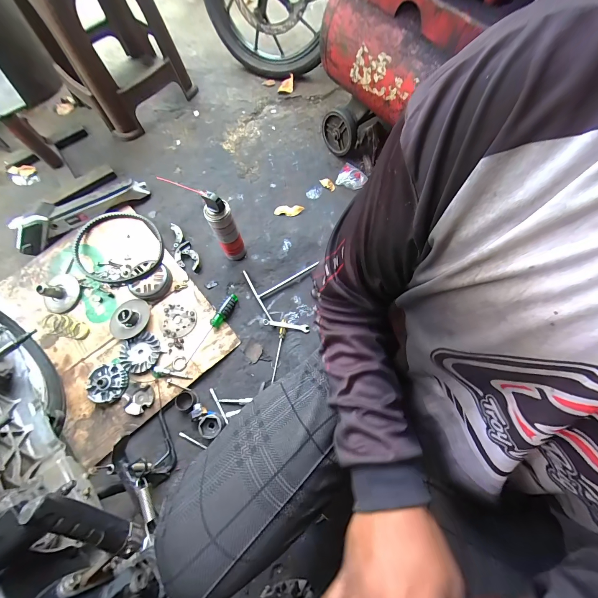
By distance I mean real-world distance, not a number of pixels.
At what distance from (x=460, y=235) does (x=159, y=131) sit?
120.3 cm

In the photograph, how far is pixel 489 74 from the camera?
0.478ft

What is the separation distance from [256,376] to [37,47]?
1327 mm

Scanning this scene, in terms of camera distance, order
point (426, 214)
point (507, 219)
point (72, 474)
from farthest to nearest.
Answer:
1. point (72, 474)
2. point (426, 214)
3. point (507, 219)

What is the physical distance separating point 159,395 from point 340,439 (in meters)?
0.592

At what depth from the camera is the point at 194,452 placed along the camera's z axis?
28.02 inches

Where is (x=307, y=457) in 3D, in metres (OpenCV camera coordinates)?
(0.011, 0.206, 0.369)

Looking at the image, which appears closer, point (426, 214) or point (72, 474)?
point (426, 214)

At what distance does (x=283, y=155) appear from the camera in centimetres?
100.6

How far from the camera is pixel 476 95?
5.96 inches

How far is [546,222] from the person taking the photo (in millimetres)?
142

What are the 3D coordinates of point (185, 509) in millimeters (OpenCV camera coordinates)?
(-130, 241, 325)

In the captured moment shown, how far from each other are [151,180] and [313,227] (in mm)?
569

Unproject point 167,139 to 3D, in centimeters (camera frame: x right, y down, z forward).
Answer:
(-46.9, -57.1, 101.8)

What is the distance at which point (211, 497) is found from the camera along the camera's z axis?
12.91 inches

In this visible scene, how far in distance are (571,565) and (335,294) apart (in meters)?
0.354

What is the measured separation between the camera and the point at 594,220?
0.134 meters

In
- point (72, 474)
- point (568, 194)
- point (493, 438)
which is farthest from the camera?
point (72, 474)

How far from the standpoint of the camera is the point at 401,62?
2.132 ft

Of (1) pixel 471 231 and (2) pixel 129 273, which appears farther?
(2) pixel 129 273

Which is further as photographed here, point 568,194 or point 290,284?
point 290,284

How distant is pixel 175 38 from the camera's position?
1.142m

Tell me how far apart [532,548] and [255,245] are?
82.7 cm
